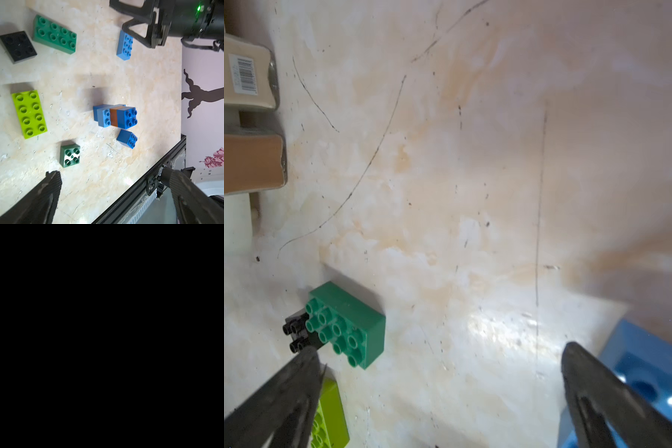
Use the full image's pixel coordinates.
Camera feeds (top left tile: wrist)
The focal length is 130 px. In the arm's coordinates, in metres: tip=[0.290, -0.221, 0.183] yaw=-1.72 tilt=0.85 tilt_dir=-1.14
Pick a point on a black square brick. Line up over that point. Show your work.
Black square brick: at (17, 47)
Where the gripper would land: (47, 135)
Offset right in the image ≈ -0.041 m
Offset up in the image ≈ 0.123 m
Image right, in the arm's axes = (cos(yaw), sin(yaw)) = (cos(-1.72), sin(-1.72)) = (-0.149, -0.989)
Image up, in the arm's axes = (-sin(yaw), cos(yaw)) = (0.989, -0.149)
Move = offset right × image right + offset up × image up = -0.041 × (-0.149, -0.989) + 0.123 × (0.989, -0.149) = (0.128, 0.022) m
Goal = tip + move = (0.290, -0.221) + (0.128, 0.022) = (0.418, -0.199) m
Distance to move = √(0.128² + 0.022²) = 0.130 m
Lined up to begin with (within 0.02 m)? 0.130 ≥ 0.02, so no
